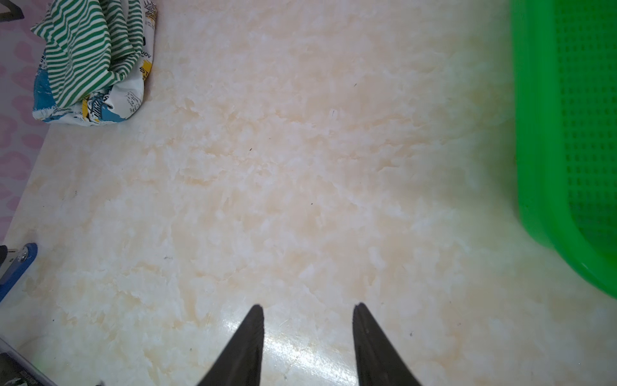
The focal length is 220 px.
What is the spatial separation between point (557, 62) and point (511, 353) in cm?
24.3

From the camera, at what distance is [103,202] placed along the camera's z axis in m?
0.397

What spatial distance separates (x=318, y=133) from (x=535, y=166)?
22.0 centimetres

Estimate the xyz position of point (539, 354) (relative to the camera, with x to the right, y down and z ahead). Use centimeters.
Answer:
(22.2, 14.4, 20.5)

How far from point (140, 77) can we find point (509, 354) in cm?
64.6

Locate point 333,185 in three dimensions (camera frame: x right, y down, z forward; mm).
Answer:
(36, -9, 288)

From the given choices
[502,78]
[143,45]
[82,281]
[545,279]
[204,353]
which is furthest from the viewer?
[143,45]

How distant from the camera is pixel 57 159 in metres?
0.457

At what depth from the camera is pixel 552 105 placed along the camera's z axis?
156 millimetres

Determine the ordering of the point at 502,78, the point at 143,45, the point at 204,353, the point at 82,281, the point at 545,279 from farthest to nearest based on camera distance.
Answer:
the point at 143,45 → the point at 82,281 → the point at 204,353 → the point at 502,78 → the point at 545,279

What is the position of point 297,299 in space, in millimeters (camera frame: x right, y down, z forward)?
(-11, 127, 274)

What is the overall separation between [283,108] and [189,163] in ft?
0.589

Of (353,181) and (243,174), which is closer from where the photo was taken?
(353,181)

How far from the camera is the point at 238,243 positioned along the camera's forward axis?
1.017 feet

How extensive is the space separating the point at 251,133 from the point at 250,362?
304mm

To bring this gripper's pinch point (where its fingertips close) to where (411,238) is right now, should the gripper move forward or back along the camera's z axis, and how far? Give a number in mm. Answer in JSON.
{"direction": "forward", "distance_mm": 158}

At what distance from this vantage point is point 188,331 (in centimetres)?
30.6

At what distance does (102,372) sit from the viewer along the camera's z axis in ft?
1.087

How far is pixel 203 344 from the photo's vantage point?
296 mm

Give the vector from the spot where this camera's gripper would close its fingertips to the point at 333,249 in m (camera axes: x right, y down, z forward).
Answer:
(0.035, 0.017, 0.179)

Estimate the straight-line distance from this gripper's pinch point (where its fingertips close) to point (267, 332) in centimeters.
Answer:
22.1

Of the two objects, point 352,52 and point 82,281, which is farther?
point 82,281

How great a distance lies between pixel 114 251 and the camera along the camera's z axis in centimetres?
36.9

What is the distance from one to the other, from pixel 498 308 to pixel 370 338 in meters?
0.239

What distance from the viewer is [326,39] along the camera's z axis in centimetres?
33.3

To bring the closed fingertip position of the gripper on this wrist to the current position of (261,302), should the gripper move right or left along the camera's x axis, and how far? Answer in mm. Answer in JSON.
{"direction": "left", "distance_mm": 58}

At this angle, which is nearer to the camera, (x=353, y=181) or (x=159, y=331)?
(x=353, y=181)
